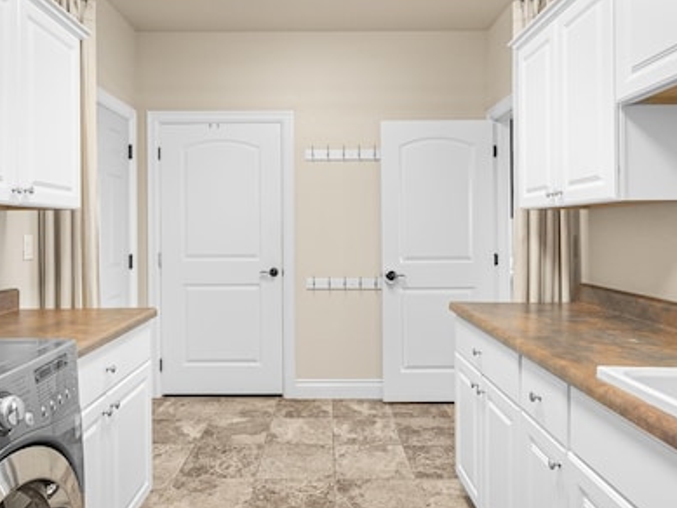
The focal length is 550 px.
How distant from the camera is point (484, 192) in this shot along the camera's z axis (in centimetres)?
393

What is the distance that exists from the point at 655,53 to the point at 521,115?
3.17 ft

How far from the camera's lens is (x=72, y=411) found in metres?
1.28

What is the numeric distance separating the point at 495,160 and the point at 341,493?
2.49 meters

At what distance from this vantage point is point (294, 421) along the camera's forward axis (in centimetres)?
356

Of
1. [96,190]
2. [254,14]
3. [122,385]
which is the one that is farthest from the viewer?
[254,14]

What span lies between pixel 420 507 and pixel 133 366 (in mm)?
1411

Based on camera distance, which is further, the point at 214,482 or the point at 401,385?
the point at 401,385

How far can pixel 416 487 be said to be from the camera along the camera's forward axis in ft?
8.75

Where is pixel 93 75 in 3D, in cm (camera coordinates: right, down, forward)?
(-117, -85, 257)

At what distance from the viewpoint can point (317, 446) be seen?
3165 millimetres

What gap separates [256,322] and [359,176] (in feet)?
4.31

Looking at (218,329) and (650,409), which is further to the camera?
(218,329)

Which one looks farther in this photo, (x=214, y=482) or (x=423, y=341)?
(x=423, y=341)

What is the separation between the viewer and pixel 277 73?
398 cm

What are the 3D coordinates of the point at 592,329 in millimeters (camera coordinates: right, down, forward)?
(892, 265, 1943)

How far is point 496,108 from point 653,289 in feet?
6.50

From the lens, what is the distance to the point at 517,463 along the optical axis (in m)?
1.80

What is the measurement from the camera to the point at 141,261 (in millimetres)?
3984

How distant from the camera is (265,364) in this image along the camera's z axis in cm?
405

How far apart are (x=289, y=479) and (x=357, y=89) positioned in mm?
2674

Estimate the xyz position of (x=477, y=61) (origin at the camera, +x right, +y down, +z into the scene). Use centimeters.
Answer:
(102, -142, 401)

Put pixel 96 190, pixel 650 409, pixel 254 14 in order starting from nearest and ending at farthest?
1. pixel 650 409
2. pixel 96 190
3. pixel 254 14
